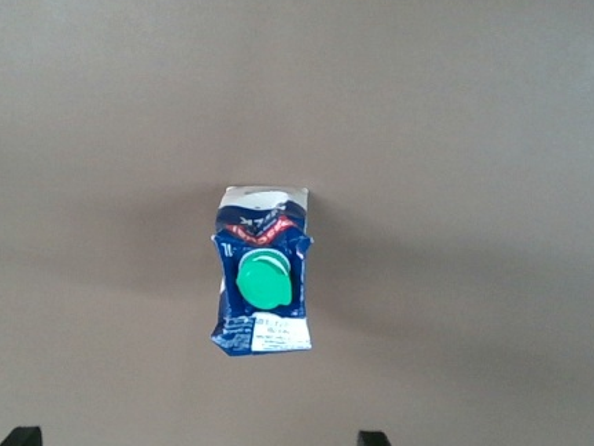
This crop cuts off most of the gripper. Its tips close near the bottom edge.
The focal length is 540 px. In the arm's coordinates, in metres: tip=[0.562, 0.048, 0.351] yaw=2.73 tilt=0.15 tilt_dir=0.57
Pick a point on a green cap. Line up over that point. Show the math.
Green cap: at (262, 274)
Spot straight below the gripper: (241, 287)
Gap right in the picture ≈ 0.012 m
Gap up in the picture ≈ 0.010 m
Picture right, in the arm's axes = (cos(yaw), sin(yaw)) = (cos(2.73), sin(2.73)) = (-0.916, 0.400)
Picture up, in the arm's axes = (-sin(yaw), cos(yaw)) = (-0.400, -0.916)
Move = gap right × picture right + gap up × picture up = 0.012 × (-0.916, 0.400) + 0.010 × (-0.400, -0.916) = (-0.015, -0.004) m
Goal = tip + move = (0.562, 0.048) + (-0.015, -0.004) = (0.547, 0.044) m
Length of the move = √((-0.015)² + (-0.004)²) = 0.016 m
Lined up before the move (within 0.02 m)? 0.016 < 0.02, so yes
